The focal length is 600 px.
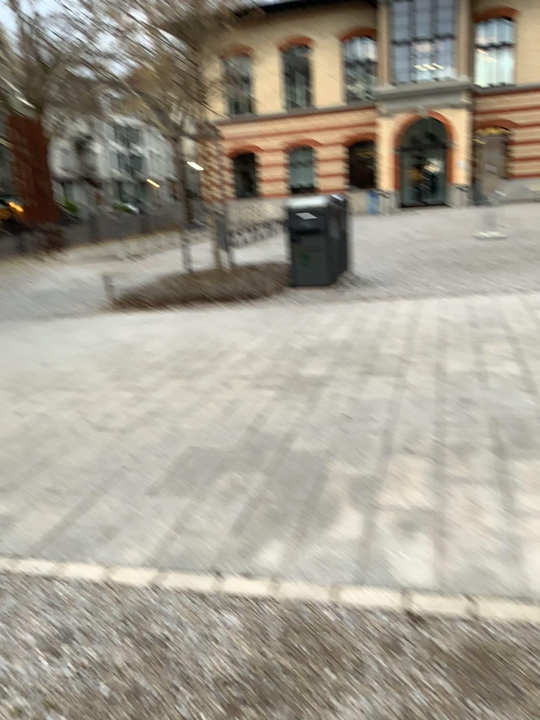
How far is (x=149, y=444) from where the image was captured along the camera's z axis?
398cm

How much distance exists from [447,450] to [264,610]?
160cm

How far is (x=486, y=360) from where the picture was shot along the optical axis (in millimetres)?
4652

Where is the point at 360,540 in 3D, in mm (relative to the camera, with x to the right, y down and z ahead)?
(392, 808, 2566)

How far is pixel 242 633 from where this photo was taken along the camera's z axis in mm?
2092

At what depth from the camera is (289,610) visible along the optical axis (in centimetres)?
220

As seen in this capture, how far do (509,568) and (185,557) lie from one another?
1.31 metres

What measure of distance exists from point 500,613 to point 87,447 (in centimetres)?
281

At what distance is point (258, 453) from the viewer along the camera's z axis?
3.62 metres

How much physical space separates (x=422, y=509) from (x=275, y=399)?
189cm

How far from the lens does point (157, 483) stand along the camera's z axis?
333 centimetres

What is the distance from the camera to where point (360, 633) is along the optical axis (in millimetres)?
2061

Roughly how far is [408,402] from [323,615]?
2.18m

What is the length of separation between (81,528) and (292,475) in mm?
1114

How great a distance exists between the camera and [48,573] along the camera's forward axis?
254 centimetres

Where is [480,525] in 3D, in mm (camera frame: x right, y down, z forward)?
(915, 750, 2576)

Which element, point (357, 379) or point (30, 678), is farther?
point (357, 379)

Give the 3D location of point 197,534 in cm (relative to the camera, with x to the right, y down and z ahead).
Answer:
(-33, 84, 274)

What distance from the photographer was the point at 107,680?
1.94 metres
